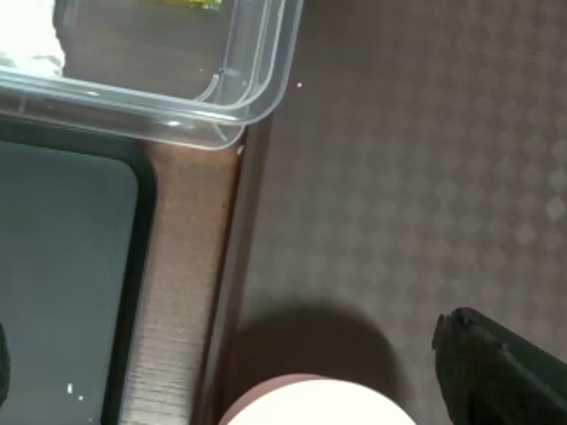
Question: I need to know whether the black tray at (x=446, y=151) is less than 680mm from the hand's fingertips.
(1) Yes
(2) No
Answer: 1

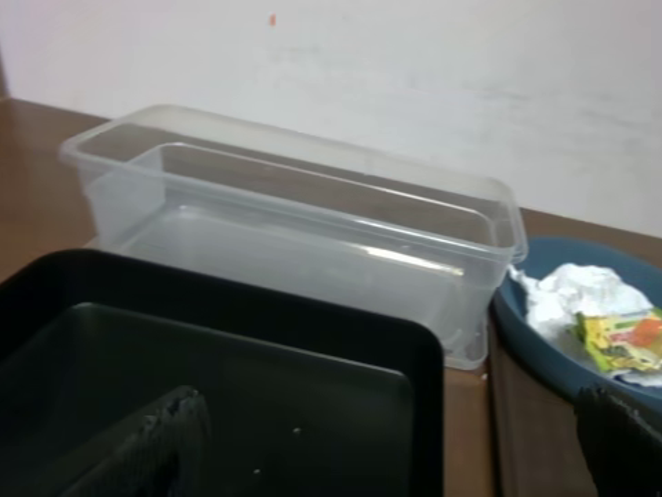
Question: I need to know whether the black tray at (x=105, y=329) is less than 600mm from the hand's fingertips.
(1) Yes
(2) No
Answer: 1

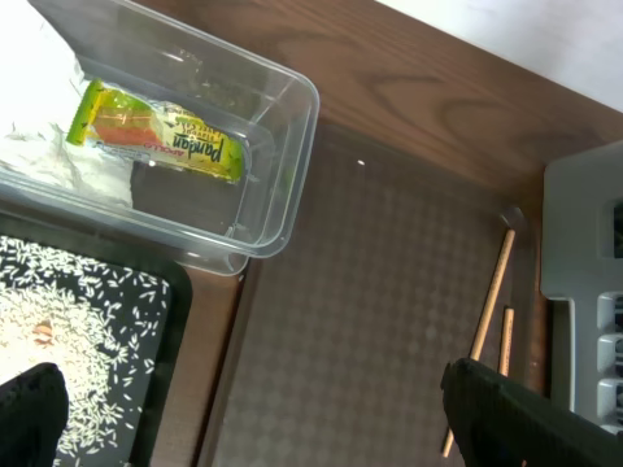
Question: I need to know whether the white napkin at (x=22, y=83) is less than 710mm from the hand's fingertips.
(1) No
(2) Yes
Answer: 2

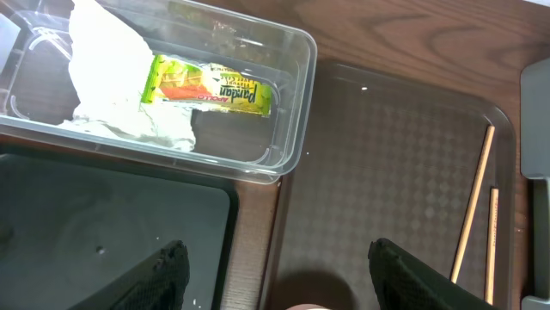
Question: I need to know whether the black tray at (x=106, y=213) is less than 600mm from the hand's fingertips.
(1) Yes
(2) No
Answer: 1

